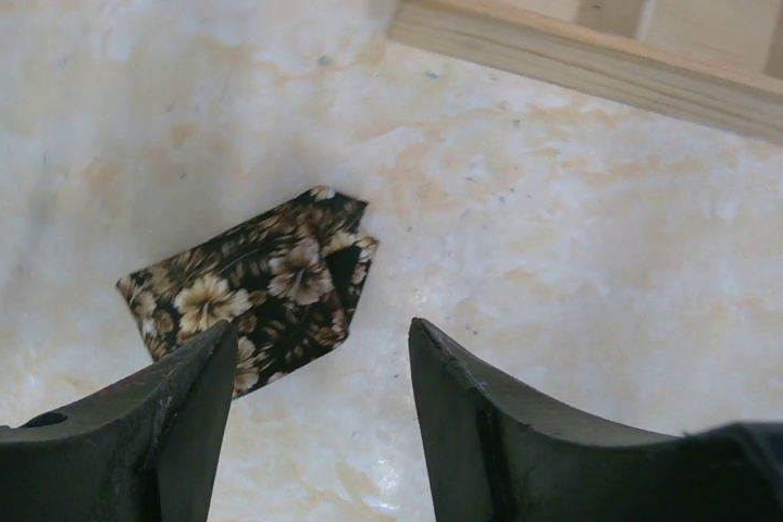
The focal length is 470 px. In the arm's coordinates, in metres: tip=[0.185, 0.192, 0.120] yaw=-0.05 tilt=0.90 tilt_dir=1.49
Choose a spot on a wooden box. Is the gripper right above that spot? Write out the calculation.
Wooden box: pixel (570, 35)
Where the gripper would land: (320, 314)
Offset right in the picture ≈ 0.112 m
Offset up in the picture ≈ 0.127 m
Picture right, in the arm's axes = (cos(yaw), sin(yaw)) = (cos(-0.05), sin(-0.05)) = (0.999, -0.050)
Picture up, in the arm's axes = (-sin(yaw), cos(yaw)) = (0.050, 0.999)
Move = offset right × picture right + offset up × picture up = 0.112 × (0.999, -0.050) + 0.127 × (0.050, 0.999) = (0.118, 0.121) m
Target = tip + move = (0.185, 0.192) + (0.118, 0.121) = (0.303, 0.313) m
Length of the move = √(0.118² + 0.121²) = 0.169 m
Lined up (within 0.02 m)? 0.169 ≥ 0.02, so no
